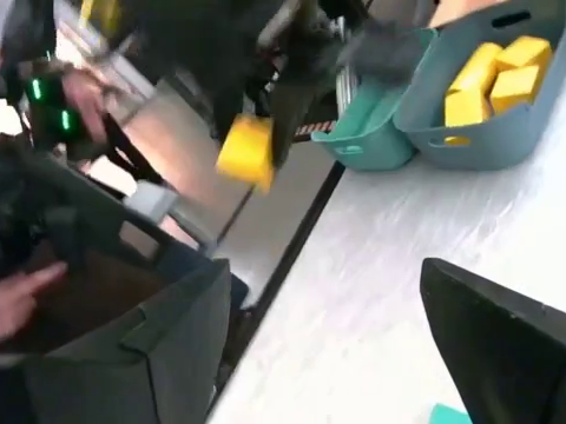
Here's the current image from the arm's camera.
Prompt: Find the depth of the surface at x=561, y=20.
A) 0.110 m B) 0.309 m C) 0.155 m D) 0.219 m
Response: B

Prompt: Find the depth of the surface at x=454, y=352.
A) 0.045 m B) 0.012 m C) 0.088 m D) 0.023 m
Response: C

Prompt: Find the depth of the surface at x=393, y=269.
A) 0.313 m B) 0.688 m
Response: A

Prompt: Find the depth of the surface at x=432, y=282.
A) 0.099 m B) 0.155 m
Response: A

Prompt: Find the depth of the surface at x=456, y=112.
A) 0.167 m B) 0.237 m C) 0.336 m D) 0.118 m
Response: C

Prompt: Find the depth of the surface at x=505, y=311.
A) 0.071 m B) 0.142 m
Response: A

